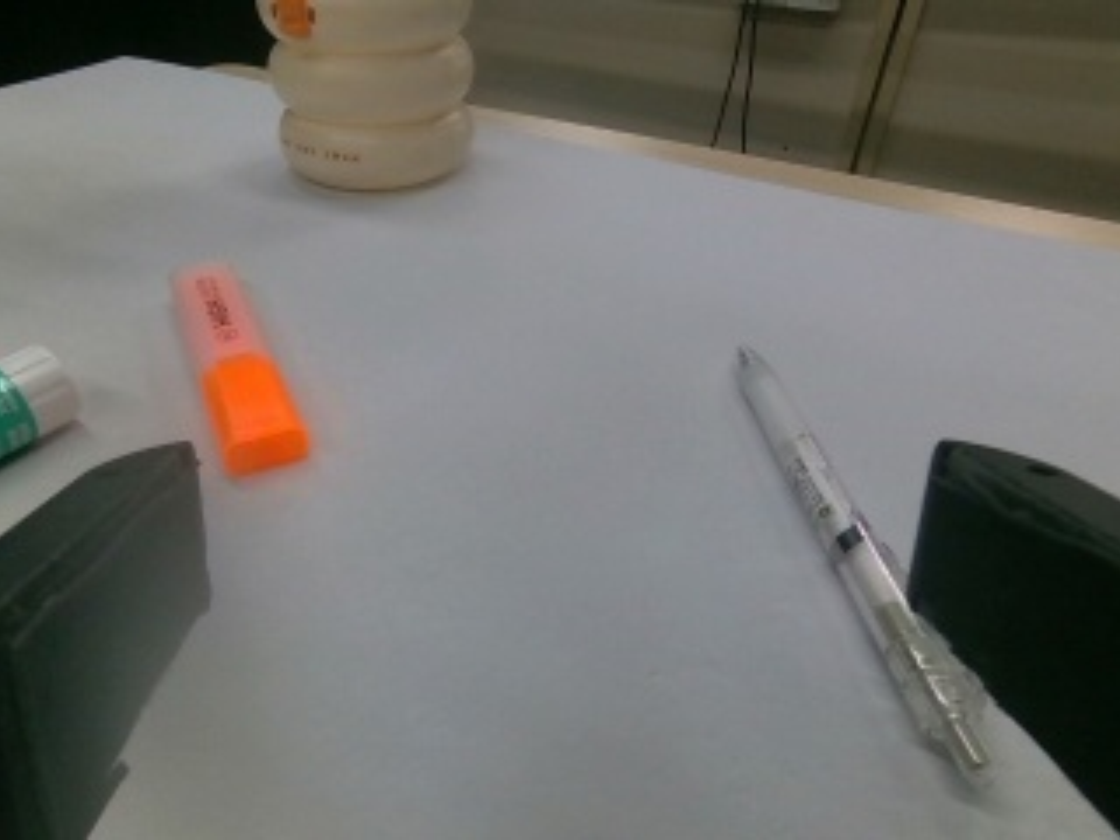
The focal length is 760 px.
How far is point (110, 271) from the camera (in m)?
0.315
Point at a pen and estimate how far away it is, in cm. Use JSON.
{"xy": [939, 687], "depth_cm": 15.6}
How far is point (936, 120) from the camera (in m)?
1.277
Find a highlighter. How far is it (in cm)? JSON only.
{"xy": [260, 428], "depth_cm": 21.2}
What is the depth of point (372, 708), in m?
0.157
